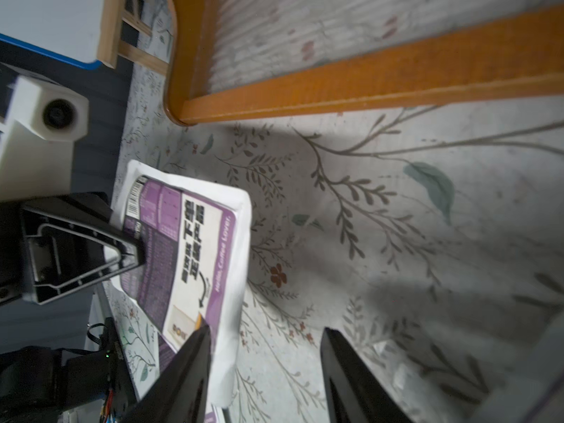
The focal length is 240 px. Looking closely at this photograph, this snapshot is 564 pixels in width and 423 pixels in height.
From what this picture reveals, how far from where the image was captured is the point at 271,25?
18.1cm

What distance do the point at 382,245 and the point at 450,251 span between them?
0.082 feet

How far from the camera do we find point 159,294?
0.134 metres

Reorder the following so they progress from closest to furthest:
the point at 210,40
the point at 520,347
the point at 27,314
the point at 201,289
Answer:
the point at 520,347
the point at 201,289
the point at 210,40
the point at 27,314

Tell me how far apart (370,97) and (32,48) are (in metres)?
0.370

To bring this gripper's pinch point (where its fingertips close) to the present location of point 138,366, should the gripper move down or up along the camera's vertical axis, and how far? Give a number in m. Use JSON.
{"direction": "down", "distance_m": 0.144}

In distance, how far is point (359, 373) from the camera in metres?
0.074

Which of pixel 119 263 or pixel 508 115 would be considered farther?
pixel 119 263

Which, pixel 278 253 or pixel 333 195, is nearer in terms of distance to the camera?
pixel 333 195

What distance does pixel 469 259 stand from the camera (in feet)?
0.298

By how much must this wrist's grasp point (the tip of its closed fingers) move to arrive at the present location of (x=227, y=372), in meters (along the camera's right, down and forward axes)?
(-0.020, 0.017, 0.009)

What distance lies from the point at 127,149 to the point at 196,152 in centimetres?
32.5

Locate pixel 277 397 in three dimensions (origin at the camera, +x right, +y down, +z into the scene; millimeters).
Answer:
(-3, 103, 142)

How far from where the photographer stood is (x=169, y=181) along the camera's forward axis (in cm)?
12.8

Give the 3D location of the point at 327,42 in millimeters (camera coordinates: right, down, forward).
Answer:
(27, -95, 143)

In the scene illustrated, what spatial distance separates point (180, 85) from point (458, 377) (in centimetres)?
26.7

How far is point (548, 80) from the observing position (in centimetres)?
6.7

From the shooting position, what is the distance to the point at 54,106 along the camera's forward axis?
0.462ft

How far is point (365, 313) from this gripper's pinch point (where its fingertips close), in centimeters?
4.7

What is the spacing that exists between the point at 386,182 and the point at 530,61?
0.182 feet

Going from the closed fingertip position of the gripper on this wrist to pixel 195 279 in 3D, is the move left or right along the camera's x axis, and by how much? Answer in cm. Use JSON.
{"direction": "left", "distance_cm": 3.8}

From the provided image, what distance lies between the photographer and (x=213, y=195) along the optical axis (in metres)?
0.108

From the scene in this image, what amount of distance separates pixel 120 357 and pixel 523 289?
469 millimetres

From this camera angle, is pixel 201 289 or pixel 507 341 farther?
pixel 201 289

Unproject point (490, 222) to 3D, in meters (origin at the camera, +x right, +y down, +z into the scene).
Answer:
(0.073, 0.003, 0.088)

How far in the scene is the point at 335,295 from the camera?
12.4 cm

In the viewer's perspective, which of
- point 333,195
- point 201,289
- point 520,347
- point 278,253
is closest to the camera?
point 520,347
